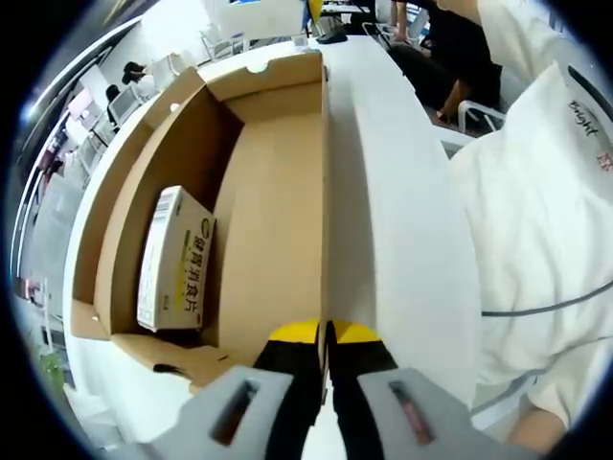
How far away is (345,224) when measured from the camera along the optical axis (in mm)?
182

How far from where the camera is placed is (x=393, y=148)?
21.1 centimetres

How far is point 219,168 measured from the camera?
0.23m

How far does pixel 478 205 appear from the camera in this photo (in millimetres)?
168

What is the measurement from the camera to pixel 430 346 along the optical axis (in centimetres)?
13.2

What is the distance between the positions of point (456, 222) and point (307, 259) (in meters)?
0.15

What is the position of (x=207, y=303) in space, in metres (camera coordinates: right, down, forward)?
(-0.108, 0.068, 0.165)

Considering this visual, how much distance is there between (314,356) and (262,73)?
10.51 inches

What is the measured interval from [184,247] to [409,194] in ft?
0.71

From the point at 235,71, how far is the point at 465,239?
314 mm

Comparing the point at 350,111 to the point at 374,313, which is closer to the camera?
the point at 374,313

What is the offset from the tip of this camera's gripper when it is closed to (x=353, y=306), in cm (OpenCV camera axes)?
(3.1, 0.9, 3.0)

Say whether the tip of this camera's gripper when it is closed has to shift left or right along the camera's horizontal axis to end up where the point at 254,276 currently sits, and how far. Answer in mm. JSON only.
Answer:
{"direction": "left", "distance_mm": 55}

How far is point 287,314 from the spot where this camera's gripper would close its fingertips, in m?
0.04

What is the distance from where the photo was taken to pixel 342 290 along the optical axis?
0.527ft

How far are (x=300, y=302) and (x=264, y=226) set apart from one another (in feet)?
0.25

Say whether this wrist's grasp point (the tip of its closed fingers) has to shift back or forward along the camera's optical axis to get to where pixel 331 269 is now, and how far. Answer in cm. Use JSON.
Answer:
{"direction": "forward", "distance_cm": 4.4}

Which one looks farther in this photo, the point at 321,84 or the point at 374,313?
the point at 321,84

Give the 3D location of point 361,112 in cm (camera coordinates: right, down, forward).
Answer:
(5.9, -16.7, 24.2)

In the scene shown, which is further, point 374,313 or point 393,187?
point 393,187

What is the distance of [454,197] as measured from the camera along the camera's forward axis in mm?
180

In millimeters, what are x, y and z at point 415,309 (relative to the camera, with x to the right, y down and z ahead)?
(80, 64, 147)

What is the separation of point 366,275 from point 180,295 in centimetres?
15.9

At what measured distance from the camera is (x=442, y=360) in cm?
12.5

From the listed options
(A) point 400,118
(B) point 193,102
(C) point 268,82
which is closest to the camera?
(B) point 193,102

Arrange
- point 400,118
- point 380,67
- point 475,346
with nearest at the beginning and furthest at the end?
point 475,346 < point 400,118 < point 380,67

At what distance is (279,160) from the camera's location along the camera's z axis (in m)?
0.21
